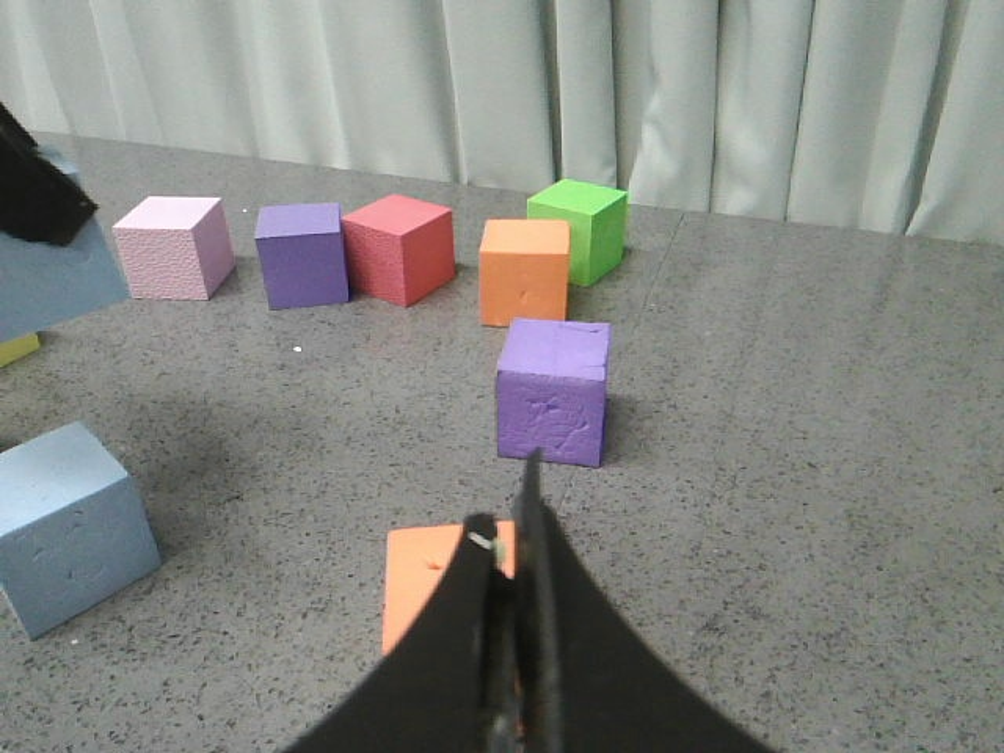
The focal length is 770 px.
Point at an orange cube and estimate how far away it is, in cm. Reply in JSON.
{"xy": [524, 251], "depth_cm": 53.2}
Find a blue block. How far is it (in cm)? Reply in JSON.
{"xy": [79, 542], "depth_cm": 33.9}
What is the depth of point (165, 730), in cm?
30.6
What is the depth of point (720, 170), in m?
0.730
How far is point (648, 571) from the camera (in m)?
0.369
